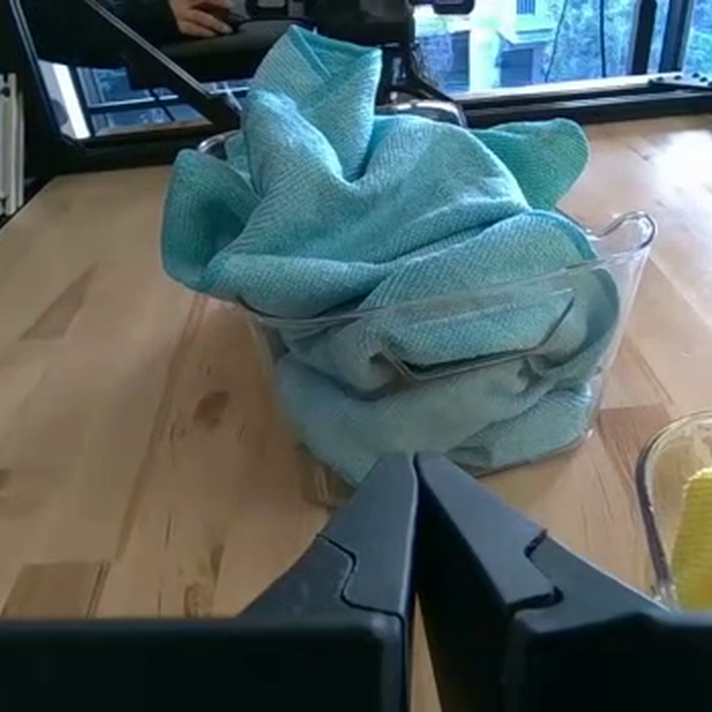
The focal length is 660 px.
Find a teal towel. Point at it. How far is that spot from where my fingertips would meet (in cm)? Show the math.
Where the fingertips would meet: at (420, 481), depth: about 10.9 cm
Teal towel: at (365, 212), depth: about 25.8 cm
Forward = object depth - fingertip depth = 25.8 - 10.9 = 14.9 cm
Right of the fingertips: about -0.7 cm
Down from the fingertips: about -8.0 cm
Straight-line distance = sqrt(forward^2 + right^2 + down^2) = sqrt(14.9^2 + (-0.7)^2 + (-8.0)^2) = 16.9 cm
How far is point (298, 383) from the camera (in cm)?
28.0
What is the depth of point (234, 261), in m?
0.24
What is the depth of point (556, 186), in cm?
33.5
